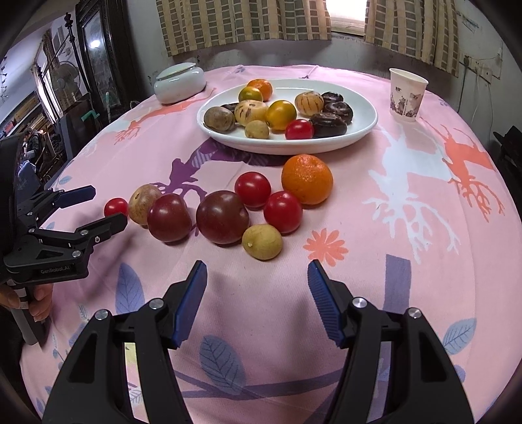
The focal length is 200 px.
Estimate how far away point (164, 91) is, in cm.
37.7
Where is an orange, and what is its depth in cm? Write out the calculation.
Location: (307, 177)
Edges: (286, 162), (329, 195)
Apparent size = sqrt((329 - 286)^2 + (195 - 162)^2) = 54 px
True size ≈ 4.4 cm
Depth = focal length * true size / apparent size = 200 * 4.4 / 54 = 16.3 cm
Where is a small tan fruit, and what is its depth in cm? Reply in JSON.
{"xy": [256, 128], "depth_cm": 20.8}
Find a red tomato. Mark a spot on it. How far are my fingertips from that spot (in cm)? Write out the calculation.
Where the fingertips would meet: at (259, 268), depth ≈ 12.9 cm
Red tomato: at (283, 209), depth ≈ 14.1 cm
Ahead = object depth - fingertip depth = 14.1 - 12.9 = 1.2 cm
Right of the fingertips ≈ 1.7 cm
Down from the fingertips ≈ -3.9 cm
Distance = sqrt(ahead^2 + right^2 + down^2) = sqrt(1.2^2 + 1.7^2 + (-3.9)^2) = 4.4 cm
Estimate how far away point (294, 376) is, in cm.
9.0
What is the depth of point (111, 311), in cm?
12.4
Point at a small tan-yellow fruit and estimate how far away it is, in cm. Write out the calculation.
Location: (261, 242)
Edges: (241, 242), (282, 242)
Apparent size = 282 - 241 = 41 px
True size ≈ 2.8 cm
Depth = focal length * true size / apparent size = 200 * 2.8 / 41 = 13.7 cm
